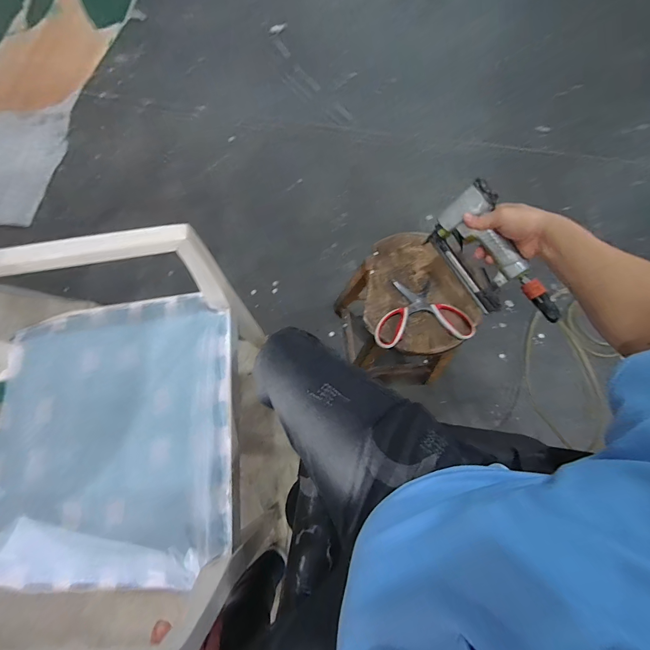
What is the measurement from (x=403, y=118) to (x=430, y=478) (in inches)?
55.72

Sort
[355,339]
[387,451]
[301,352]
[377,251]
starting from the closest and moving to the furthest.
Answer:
1. [387,451]
2. [301,352]
3. [377,251]
4. [355,339]

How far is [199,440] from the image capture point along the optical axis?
1.953 ft

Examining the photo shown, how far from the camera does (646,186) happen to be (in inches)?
48.34

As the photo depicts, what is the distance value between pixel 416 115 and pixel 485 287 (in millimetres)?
1095

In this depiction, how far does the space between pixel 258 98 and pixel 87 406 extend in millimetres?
1562

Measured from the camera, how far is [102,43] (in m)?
1.573

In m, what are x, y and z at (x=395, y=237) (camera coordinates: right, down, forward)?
(0.154, -0.190, 0.721)

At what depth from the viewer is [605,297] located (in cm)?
39.7

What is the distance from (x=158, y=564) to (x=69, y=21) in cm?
220.9

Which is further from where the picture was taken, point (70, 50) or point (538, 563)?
point (70, 50)

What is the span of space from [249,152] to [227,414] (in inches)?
46.14

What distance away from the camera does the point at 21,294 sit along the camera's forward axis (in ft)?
3.724

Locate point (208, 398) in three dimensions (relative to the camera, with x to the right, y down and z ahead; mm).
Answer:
(-216, 138, 616)

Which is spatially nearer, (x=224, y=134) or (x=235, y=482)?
(x=235, y=482)

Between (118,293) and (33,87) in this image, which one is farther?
(33,87)

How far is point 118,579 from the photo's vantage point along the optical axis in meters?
0.530

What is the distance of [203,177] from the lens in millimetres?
1346

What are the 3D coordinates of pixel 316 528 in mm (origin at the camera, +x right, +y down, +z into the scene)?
(-14, 346, 561)

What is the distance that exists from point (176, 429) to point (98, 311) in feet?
0.991

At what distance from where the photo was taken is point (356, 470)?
0.478 metres

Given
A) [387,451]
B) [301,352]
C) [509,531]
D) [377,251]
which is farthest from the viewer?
[377,251]

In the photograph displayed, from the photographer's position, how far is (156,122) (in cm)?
139.9
